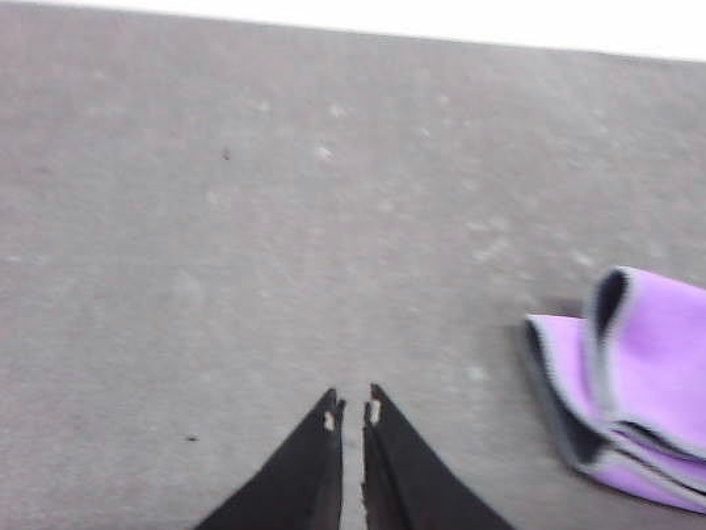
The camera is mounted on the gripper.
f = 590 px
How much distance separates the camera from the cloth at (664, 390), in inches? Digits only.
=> 12.4
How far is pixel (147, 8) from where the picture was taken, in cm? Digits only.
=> 65.1
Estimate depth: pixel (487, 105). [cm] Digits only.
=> 59.4
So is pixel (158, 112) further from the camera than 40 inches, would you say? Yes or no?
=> no
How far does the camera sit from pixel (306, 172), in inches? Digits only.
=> 18.2
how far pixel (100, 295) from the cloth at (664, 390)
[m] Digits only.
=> 0.310
